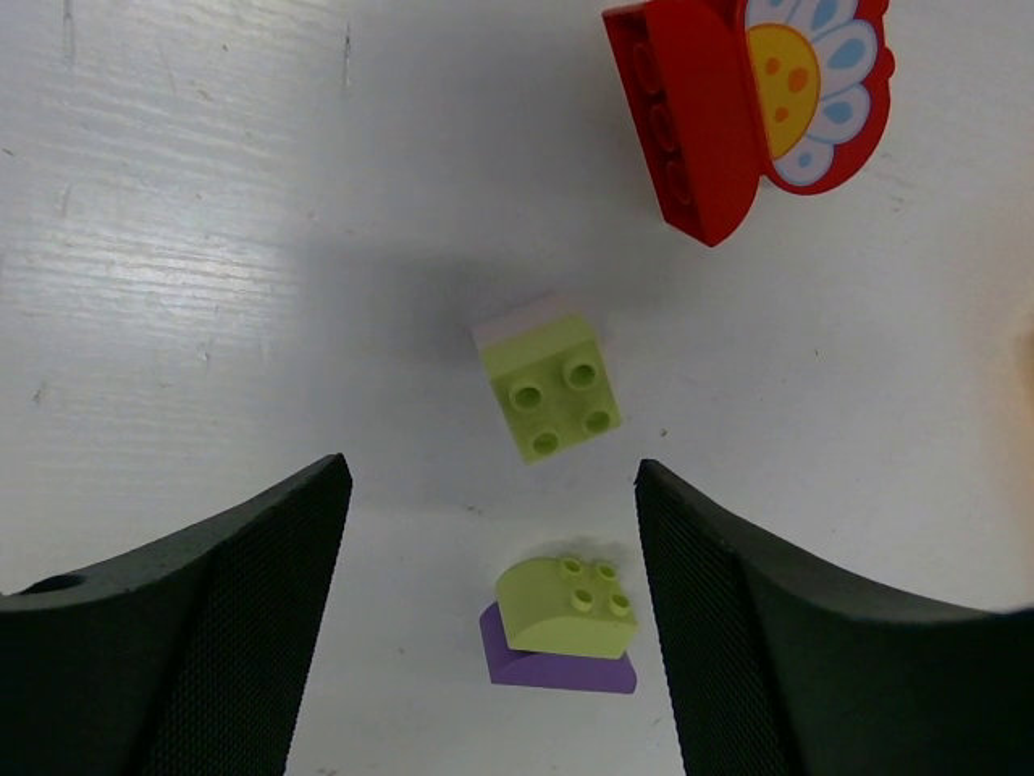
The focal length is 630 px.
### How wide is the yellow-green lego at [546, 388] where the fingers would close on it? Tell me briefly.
Close to 0.030 m.

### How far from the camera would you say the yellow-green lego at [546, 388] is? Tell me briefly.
Its depth is about 0.175 m.

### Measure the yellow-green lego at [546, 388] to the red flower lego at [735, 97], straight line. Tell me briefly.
Just about 0.088 m.

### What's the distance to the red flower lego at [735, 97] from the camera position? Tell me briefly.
Around 0.157 m.

